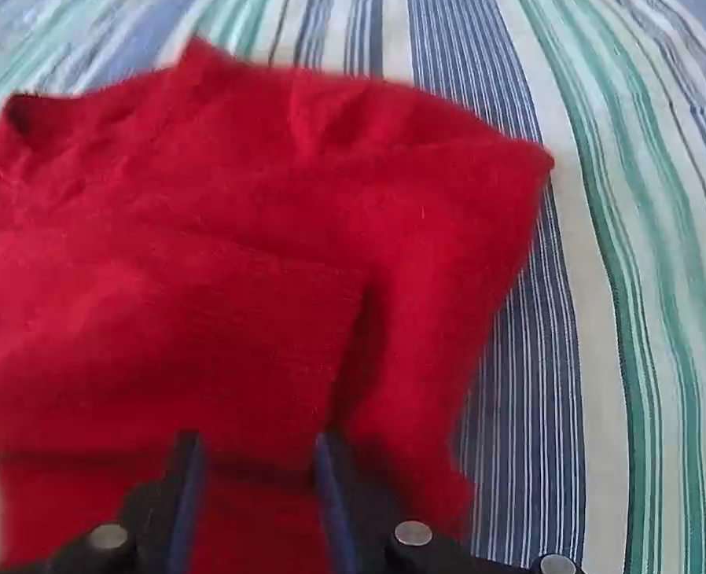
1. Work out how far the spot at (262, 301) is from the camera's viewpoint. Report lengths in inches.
roughly 5.1 inches
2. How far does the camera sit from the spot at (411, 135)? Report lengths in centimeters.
roughly 16.8 centimeters
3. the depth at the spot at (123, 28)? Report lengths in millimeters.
roughly 291 millimeters
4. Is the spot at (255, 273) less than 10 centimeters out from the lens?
no
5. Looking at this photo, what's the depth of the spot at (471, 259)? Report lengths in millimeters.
roughly 133 millimeters
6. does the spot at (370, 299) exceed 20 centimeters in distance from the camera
no
